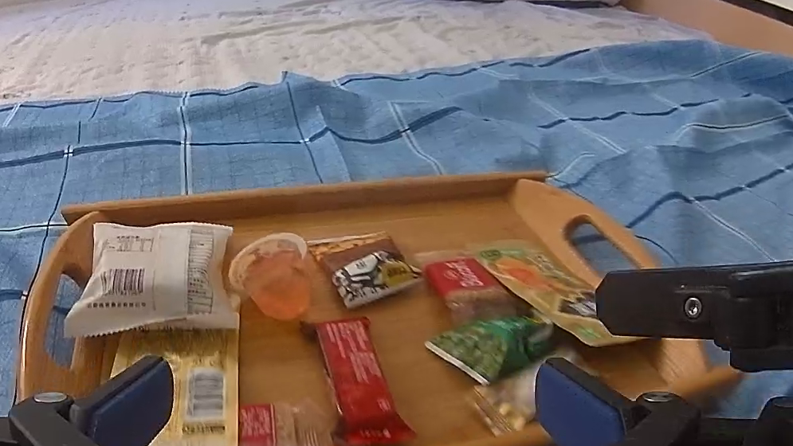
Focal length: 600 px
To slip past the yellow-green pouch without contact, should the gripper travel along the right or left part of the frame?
left

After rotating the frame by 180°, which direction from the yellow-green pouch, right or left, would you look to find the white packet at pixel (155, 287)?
right

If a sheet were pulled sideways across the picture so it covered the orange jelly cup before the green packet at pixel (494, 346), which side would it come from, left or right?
left

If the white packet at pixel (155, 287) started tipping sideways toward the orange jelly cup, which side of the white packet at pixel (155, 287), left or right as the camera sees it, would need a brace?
right

